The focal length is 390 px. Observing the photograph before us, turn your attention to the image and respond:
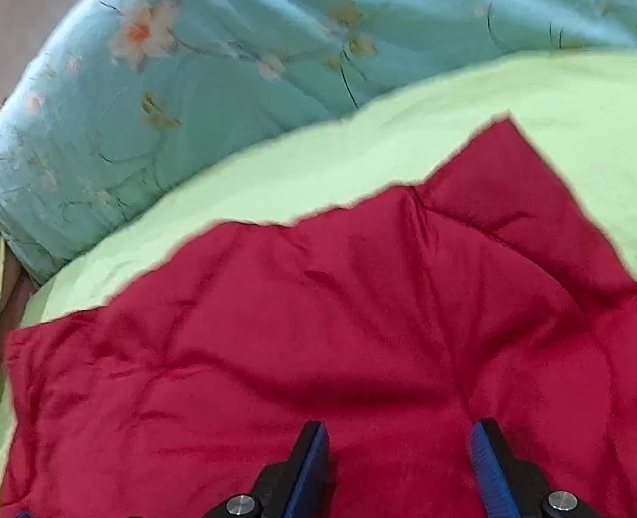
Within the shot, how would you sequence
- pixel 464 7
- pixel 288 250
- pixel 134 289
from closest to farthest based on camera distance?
pixel 288 250 < pixel 134 289 < pixel 464 7

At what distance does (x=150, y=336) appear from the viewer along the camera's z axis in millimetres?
184

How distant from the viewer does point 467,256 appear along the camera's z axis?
0.129 meters

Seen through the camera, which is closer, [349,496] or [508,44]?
[349,496]

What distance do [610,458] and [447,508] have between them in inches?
1.95

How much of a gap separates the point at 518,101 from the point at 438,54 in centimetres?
11.4

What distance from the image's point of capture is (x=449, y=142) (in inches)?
12.72

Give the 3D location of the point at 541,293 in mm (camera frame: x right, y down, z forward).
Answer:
(72, 9, 110)

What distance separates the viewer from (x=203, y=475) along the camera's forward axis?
119 mm

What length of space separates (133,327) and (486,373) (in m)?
0.176

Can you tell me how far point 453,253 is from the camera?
5.22 inches

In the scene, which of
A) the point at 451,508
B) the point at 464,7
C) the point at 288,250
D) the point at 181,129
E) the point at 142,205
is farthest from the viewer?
the point at 142,205

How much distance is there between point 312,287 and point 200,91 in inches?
15.58

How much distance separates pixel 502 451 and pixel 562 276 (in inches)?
2.69

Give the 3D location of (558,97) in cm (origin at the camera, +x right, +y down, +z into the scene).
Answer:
(21.6, -16.8, 29.7)

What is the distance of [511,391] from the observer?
10.3cm

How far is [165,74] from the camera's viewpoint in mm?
428

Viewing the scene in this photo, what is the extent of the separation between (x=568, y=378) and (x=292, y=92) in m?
0.434

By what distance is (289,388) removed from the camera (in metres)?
0.132

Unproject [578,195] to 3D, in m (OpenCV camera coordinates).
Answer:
(0.171, -0.051, 0.216)

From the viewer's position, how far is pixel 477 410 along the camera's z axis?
10.5 centimetres

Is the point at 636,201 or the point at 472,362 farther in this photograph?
the point at 636,201

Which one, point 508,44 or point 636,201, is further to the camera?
point 508,44
